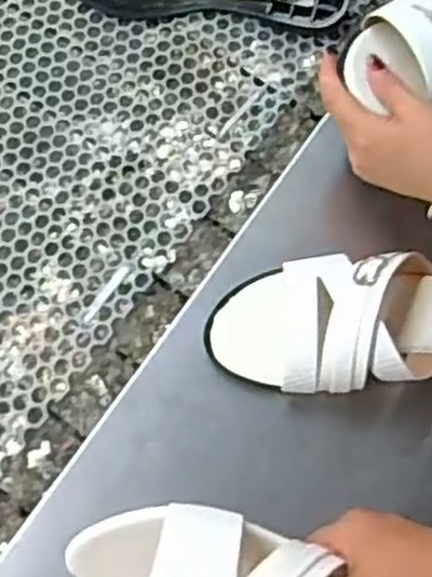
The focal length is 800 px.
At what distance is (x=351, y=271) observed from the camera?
575mm

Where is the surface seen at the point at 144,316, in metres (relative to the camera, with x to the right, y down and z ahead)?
(-0.058, 0.021, 0.649)

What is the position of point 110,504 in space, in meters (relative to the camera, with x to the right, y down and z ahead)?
(-0.075, 0.150, 0.593)

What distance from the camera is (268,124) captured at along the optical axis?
69.4 centimetres

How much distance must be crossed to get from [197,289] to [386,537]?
225mm

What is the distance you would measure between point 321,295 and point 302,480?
5.12 inches

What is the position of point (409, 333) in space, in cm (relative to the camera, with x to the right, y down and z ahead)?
(14.2, 3.1, 60.9)

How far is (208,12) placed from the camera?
28.32 inches

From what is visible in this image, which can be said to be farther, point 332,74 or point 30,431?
point 30,431

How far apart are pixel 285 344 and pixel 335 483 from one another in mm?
103

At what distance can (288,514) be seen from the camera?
0.585 m

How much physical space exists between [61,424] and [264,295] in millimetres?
184

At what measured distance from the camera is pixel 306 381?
22.92 inches

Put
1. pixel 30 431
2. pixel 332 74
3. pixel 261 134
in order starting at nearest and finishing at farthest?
pixel 332 74, pixel 30 431, pixel 261 134

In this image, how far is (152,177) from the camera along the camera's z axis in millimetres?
680

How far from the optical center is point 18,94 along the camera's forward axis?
0.702 meters

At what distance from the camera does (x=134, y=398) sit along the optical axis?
2.002 ft

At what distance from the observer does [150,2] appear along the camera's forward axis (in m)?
0.723

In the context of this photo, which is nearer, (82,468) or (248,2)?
(82,468)

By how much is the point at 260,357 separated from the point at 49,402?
6.70 inches

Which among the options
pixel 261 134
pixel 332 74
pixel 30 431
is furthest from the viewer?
pixel 261 134

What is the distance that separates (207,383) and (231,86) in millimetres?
266

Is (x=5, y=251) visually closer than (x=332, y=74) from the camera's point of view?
No
